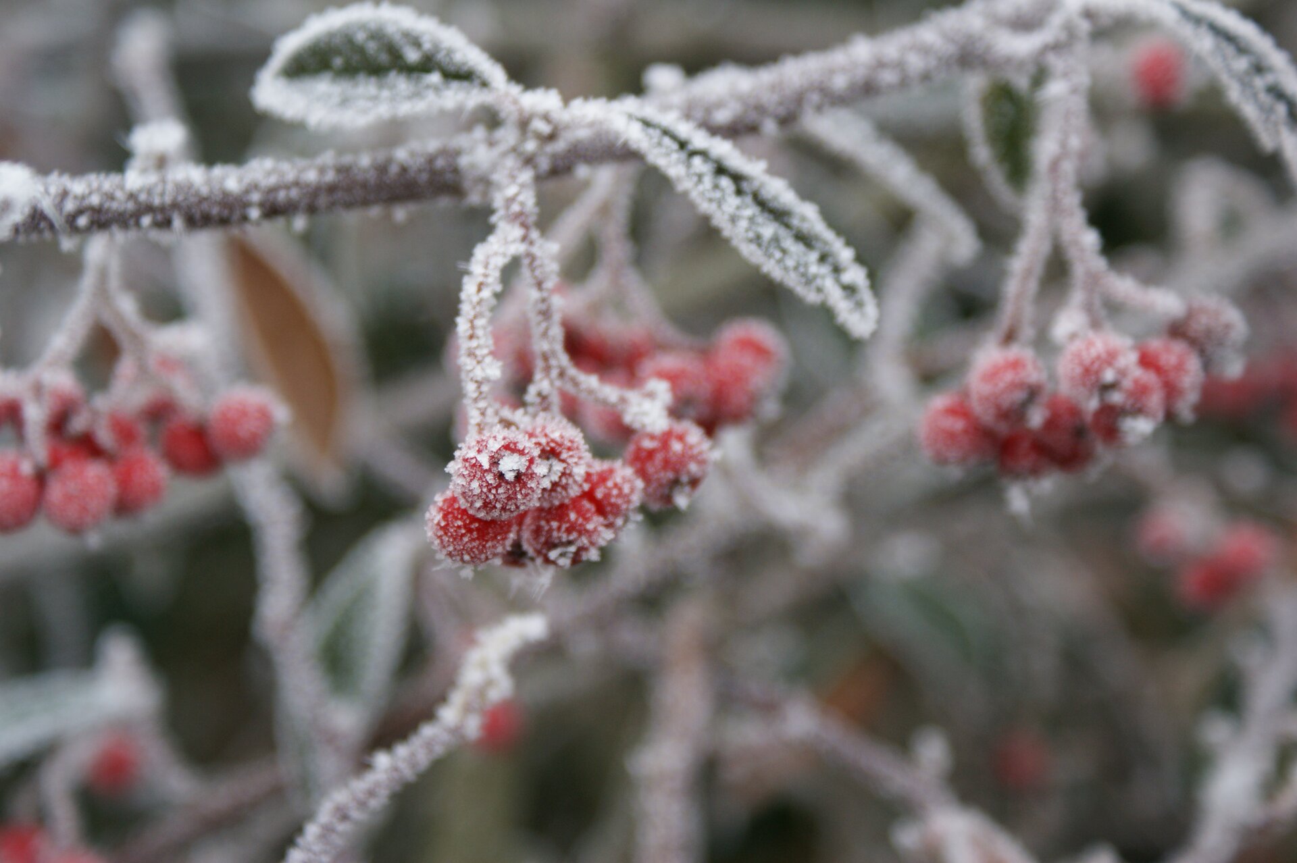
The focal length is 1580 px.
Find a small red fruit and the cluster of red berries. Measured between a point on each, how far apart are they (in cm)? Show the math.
Small red fruit: at (669, 463), depth ≈ 11.4 cm
Cluster of red berries: at (1081, 397), depth ≈ 11.9 cm
Gap across the image ≈ 3.1 cm
Depth gap = 11.9 - 11.4 = 0.5 cm
Straight-line distance = sqrt(gap across the image^2 + depth gap^2) = sqrt(3.1^2 + 0.5^2) = 3.1 cm
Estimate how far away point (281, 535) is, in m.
0.16
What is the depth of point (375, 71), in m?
0.12
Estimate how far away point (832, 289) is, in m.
0.11
